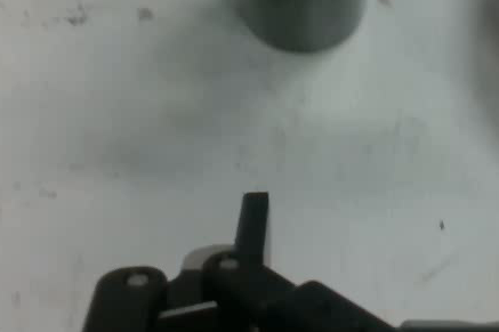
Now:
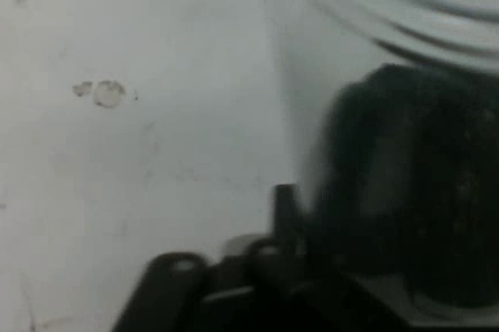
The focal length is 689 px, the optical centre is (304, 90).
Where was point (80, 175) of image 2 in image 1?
out of view
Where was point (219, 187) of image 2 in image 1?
out of view
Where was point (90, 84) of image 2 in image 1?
out of view
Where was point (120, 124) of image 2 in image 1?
out of view
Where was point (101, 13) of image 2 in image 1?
out of view
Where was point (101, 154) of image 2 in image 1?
out of view
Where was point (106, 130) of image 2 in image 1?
out of view
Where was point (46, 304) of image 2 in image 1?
out of view
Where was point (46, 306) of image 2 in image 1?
out of view
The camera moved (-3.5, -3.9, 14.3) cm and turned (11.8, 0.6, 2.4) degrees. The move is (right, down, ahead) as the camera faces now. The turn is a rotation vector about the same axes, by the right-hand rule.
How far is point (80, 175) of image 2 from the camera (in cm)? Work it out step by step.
Same point in image 1: out of view, so can't triangulate
Depth ≈ 25.5 cm
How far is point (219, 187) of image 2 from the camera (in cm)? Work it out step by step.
Same point in image 1: out of view, so can't triangulate
Depth ≈ 24.8 cm
